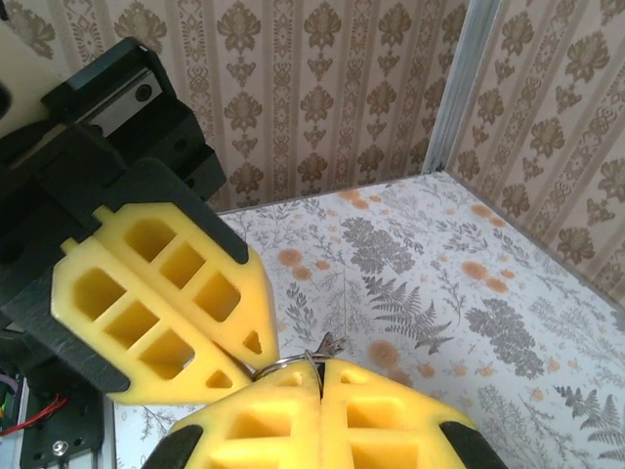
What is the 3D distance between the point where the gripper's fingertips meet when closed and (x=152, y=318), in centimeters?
4.7

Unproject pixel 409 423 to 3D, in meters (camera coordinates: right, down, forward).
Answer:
(0.016, 0.032, 0.065)

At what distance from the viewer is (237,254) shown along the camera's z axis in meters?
0.104

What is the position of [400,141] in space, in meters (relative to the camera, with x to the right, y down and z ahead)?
(0.193, -0.210, 0.862)

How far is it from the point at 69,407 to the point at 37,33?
46.4 centimetres

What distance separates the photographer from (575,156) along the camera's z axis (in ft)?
2.080

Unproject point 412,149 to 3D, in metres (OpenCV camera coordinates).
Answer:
(0.228, -0.197, 0.894)

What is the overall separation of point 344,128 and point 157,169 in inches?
28.01

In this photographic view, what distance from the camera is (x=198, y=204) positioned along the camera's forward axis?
0.340ft

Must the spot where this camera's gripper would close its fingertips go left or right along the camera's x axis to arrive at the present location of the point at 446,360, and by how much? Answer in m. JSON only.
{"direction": "right", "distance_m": 0.171}

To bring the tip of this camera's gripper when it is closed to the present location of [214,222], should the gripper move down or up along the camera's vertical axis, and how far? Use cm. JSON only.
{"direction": "up", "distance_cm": 3.9}

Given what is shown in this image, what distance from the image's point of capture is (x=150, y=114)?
0.130 m

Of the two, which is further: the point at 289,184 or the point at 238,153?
the point at 289,184

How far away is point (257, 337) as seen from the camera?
10.4 cm

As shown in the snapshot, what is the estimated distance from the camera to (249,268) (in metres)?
0.105

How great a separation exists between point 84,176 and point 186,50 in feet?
1.830

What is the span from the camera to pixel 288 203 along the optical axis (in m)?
0.734

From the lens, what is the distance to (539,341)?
20.76 inches

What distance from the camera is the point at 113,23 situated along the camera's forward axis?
0.514 metres

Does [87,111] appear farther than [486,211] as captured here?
No

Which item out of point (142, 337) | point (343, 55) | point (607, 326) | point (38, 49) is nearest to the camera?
point (142, 337)

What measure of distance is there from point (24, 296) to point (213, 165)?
0.084 m

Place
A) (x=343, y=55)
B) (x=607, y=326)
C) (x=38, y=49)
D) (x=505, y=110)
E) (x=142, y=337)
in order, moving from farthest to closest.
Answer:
(x=505, y=110)
(x=343, y=55)
(x=607, y=326)
(x=38, y=49)
(x=142, y=337)

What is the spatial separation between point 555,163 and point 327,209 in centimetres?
41.4

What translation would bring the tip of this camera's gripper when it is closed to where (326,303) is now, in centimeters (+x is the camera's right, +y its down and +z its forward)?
(1.5, 6.5, 46.2)

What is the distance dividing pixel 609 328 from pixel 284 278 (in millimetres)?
486

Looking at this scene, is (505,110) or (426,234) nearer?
(426,234)
